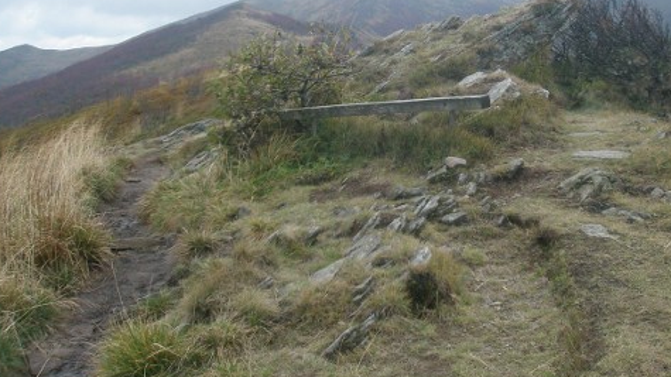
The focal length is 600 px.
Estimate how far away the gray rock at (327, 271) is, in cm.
493.4
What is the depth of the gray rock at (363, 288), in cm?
443.4
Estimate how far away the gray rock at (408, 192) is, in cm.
662.5
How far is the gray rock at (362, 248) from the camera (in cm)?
521.9
